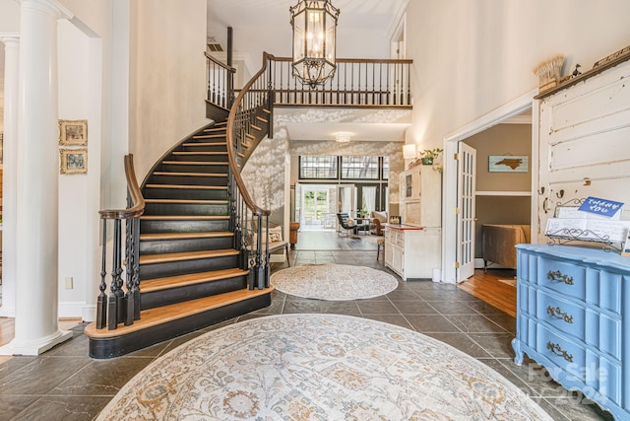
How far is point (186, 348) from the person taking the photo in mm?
2148

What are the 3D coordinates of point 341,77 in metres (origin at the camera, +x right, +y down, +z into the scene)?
(0.83, -4.25, 9.03)

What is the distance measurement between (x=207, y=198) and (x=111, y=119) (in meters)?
1.42

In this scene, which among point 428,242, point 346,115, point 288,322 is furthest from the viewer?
point 346,115

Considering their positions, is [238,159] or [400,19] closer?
[238,159]

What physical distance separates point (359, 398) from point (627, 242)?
162cm

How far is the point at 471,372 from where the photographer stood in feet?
6.10

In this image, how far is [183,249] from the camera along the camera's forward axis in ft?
10.3

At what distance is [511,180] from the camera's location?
5.13 metres

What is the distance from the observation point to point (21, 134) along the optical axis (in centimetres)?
207

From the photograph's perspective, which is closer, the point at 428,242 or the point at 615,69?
the point at 615,69

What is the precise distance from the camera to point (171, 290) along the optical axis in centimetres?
261

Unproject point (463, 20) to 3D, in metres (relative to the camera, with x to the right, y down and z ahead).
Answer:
(1.90, -2.43, 3.62)

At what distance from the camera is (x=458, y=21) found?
3.73 meters

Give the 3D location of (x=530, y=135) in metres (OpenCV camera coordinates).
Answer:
(3.89, -1.35, 5.11)

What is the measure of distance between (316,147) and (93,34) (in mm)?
4986

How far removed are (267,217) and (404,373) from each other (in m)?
1.98

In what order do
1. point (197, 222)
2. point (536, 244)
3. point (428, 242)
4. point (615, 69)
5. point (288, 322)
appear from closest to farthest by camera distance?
point (615, 69) < point (536, 244) < point (288, 322) < point (197, 222) < point (428, 242)

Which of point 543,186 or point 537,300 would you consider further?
point 543,186

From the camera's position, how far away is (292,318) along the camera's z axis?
9.02ft

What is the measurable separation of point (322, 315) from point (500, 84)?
296 cm

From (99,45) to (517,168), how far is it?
6.29 metres

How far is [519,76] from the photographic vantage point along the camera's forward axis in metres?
2.61
